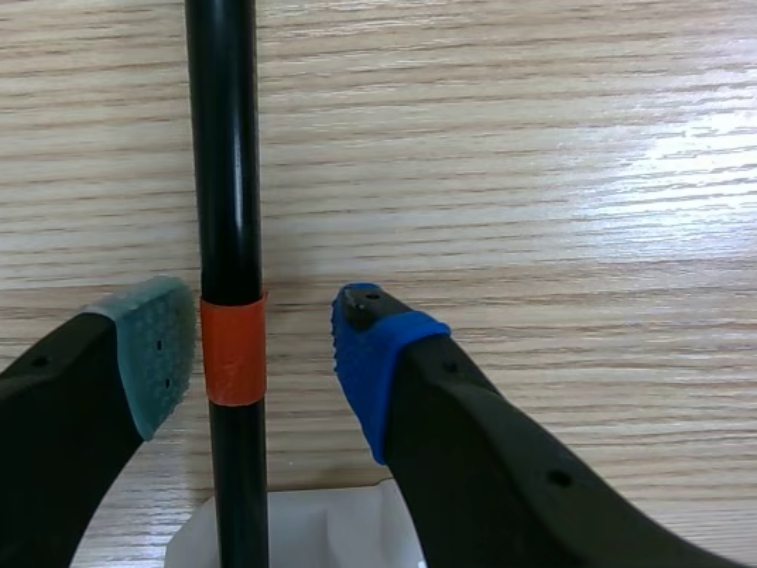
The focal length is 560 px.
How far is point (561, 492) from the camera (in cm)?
5.4
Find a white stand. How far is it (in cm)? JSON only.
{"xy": [319, 555], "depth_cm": 15.1}
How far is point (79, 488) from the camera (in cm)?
7.8
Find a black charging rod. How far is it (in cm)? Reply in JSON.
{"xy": [222, 117], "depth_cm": 8.9}
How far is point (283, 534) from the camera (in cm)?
15.3
